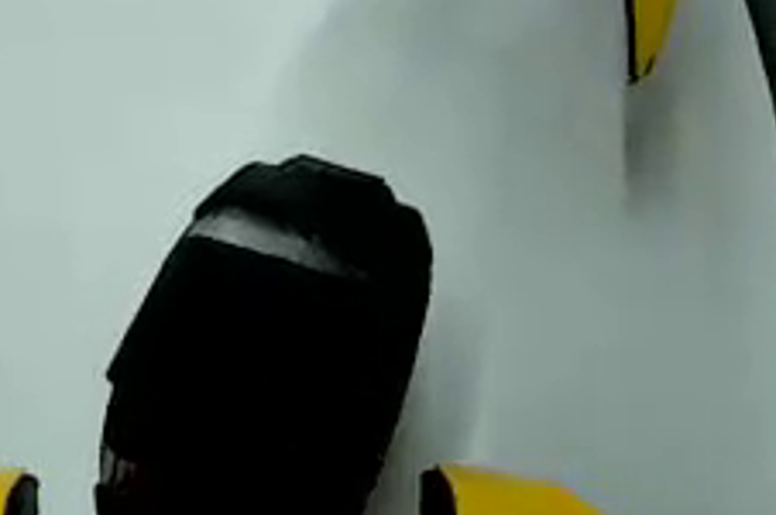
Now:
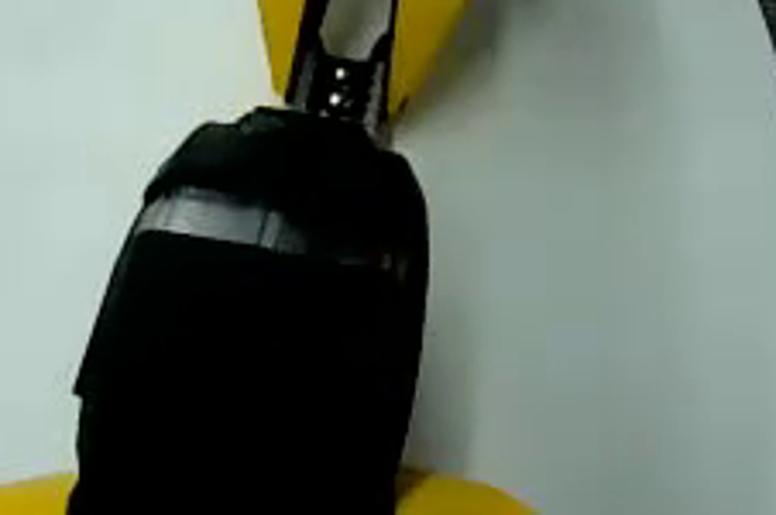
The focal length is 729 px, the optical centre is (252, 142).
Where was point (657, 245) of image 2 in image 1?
[652, 336]
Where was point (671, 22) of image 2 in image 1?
[694, 134]
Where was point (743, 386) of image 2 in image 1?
[718, 476]
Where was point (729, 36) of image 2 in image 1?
[749, 152]
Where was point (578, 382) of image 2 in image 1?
[560, 451]
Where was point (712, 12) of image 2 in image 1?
[736, 128]
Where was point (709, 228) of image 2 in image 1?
[704, 326]
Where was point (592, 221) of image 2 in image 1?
[593, 307]
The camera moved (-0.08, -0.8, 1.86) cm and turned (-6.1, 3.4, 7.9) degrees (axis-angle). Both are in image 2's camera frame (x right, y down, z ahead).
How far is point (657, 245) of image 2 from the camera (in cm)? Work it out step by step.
Match in image 1: (652, 336)
Lens distortion: too large to triangulate
Depth ≈ 18.5 cm
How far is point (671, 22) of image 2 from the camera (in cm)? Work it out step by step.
Match in image 1: (694, 134)
Lens distortion: too large to triangulate
Depth ≈ 23.6 cm
